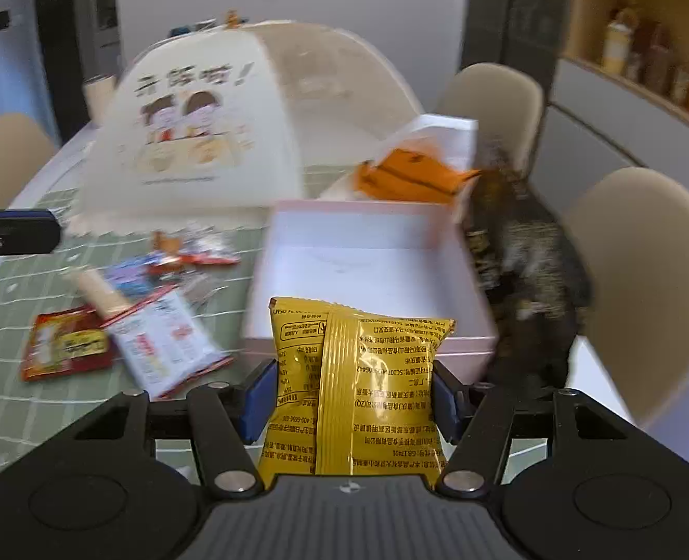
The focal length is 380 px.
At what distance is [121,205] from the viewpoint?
0.49 metres

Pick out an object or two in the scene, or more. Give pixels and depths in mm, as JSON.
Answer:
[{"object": "yellow snack packet", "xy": [353, 382], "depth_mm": 124}, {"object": "open pink box", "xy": [371, 257], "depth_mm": 455}]

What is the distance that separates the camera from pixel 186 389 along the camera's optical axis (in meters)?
0.31

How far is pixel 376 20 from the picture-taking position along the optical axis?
1678 mm

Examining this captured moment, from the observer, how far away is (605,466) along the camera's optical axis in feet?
0.17

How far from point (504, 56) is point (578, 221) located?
48.53 inches

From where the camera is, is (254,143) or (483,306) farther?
(254,143)

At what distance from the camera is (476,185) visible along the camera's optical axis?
40.2 cm

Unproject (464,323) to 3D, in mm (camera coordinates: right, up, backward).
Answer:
(112, -41, -349)

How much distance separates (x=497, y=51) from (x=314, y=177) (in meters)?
1.46

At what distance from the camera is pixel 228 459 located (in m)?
0.06

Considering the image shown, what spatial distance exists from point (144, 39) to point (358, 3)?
1125 millimetres

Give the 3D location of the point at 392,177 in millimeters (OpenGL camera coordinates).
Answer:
(60, 129, -476)

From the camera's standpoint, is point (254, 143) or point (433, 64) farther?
point (433, 64)

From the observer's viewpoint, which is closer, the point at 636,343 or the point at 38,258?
the point at 38,258

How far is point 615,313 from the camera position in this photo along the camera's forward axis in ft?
1.75

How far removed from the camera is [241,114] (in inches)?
18.31

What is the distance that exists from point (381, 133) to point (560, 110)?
0.89 m
